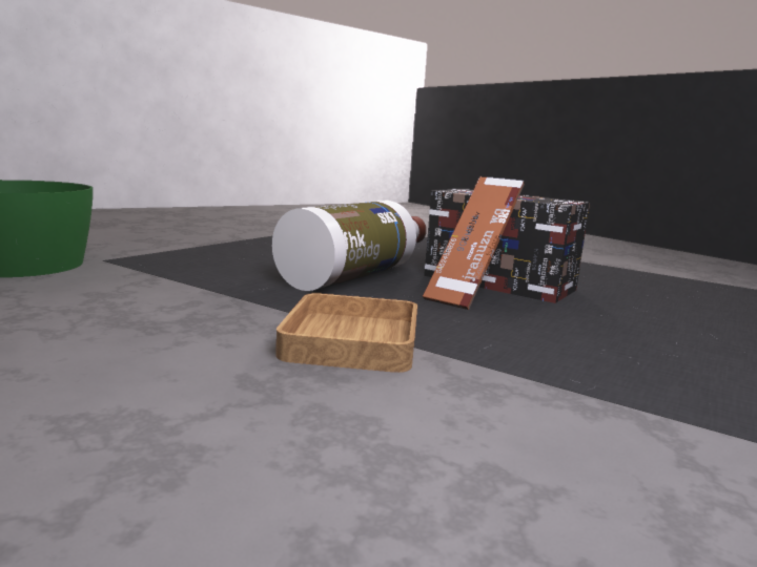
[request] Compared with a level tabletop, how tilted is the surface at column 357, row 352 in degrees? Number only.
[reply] 90
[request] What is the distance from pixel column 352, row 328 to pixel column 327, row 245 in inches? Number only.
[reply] 4
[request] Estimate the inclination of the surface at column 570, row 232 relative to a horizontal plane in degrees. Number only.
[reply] 89
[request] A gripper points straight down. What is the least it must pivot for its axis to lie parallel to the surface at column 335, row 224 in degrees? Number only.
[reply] 44
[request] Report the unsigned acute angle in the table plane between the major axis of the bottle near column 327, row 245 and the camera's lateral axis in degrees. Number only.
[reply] 56
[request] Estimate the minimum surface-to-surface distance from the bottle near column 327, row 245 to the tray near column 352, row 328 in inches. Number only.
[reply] 2
